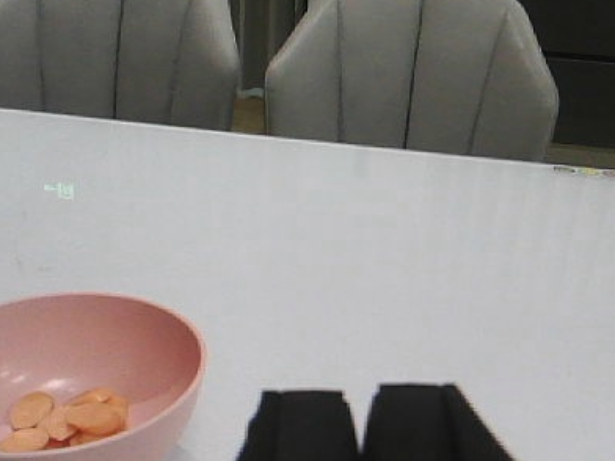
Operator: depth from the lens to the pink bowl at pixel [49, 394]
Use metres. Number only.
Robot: 0.41
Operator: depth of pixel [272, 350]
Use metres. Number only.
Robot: 0.50
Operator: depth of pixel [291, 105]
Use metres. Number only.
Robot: 1.26
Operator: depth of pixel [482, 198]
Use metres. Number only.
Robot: 0.78
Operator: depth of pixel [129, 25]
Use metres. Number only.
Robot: 1.41
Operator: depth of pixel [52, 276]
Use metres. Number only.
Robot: 0.57
